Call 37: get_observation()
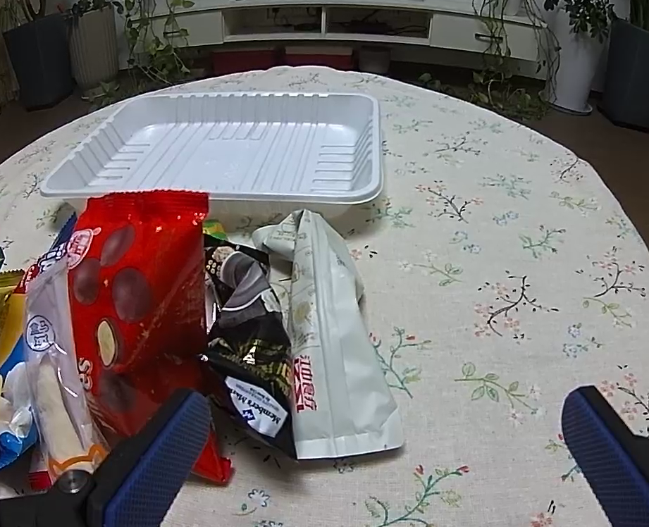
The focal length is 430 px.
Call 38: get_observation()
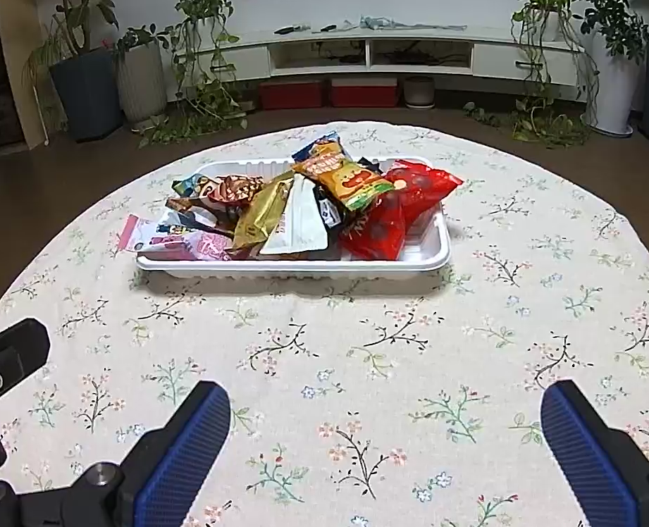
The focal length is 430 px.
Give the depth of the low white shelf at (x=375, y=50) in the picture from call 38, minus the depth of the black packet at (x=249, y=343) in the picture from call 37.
179.0 centimeters.
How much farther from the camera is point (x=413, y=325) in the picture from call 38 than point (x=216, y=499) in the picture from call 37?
15.8 centimeters.
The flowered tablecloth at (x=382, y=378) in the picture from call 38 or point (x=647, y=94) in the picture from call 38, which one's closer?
The flowered tablecloth at (x=382, y=378) in the picture from call 38.
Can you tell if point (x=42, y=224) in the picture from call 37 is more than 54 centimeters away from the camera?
No.
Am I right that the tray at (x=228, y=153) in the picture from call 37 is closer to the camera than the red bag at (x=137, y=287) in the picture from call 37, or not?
No.
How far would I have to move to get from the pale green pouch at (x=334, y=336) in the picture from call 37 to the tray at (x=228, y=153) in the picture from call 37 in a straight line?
~25.2 centimeters.
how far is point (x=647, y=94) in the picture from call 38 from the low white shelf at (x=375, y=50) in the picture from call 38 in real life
~143.6 centimeters.
